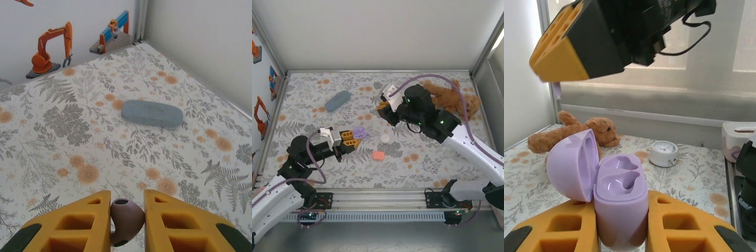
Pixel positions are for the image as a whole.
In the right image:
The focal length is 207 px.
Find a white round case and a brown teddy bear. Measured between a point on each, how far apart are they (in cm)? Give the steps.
White round case: pixel (663, 153), depth: about 59.9 cm
Brown teddy bear: pixel (603, 131), depth: about 70.5 cm
Difference across the image: about 19.3 cm
Depth difference = 70.5 - 59.9 = 10.6 cm
Distance = sqrt(difference across the image^2 + depth difference^2) = sqrt(19.3^2 + 10.6^2) = 22.0 cm
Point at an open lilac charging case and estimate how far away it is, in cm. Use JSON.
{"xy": [621, 197], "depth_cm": 6.9}
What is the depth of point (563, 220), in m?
0.07
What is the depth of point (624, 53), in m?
0.17
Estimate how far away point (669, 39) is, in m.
0.75
